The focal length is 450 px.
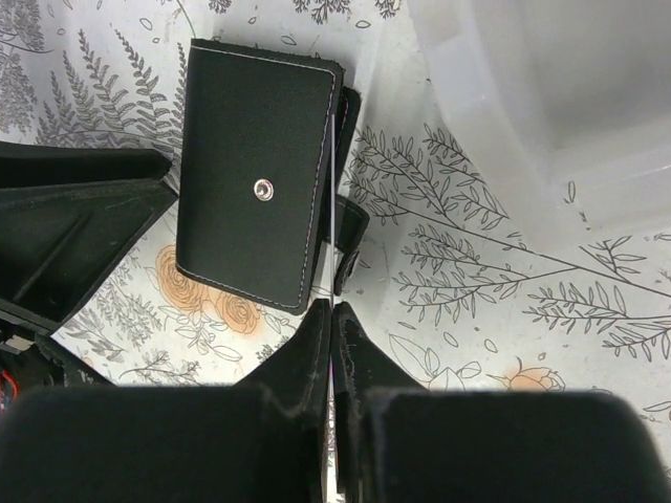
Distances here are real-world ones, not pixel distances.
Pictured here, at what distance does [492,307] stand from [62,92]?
258 mm

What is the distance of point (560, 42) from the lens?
13.6 centimetres

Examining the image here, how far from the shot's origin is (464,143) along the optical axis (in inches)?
3.46

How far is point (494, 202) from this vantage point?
15.9 centimetres

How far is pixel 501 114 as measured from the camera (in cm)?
8.1

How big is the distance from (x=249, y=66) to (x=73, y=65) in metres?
0.14

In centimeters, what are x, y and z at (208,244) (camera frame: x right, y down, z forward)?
(-5.7, -0.3, 20.4)

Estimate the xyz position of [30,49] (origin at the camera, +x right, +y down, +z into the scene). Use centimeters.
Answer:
(-17.6, -11.7, 26.1)

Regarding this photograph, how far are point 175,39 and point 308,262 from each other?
0.398 ft

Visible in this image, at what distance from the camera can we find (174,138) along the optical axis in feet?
0.74

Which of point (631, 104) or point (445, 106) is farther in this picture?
point (631, 104)

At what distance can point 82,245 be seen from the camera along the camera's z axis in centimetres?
19.7

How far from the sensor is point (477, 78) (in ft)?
0.26

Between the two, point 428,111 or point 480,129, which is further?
point 428,111

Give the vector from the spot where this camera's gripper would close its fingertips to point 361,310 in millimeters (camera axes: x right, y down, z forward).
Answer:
(12, 6, 50)

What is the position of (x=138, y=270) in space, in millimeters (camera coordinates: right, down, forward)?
(-117, 12, 269)

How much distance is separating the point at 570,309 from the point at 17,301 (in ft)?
0.71

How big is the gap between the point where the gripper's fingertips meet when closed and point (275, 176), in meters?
0.06

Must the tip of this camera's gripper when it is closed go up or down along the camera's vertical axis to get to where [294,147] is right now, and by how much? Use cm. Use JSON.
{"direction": "up", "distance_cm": 6.0}

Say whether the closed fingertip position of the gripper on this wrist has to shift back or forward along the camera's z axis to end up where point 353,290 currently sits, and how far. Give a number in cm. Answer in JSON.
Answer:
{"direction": "forward", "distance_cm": 4.9}

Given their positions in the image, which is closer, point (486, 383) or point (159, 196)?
point (486, 383)

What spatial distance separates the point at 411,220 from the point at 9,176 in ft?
0.60

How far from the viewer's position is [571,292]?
0.15 m

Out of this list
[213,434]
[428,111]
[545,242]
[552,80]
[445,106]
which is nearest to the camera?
[213,434]

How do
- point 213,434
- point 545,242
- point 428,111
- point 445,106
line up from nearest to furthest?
1. point 213,434
2. point 445,106
3. point 545,242
4. point 428,111

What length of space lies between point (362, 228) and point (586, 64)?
0.309 ft

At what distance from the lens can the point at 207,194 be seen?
0.20m
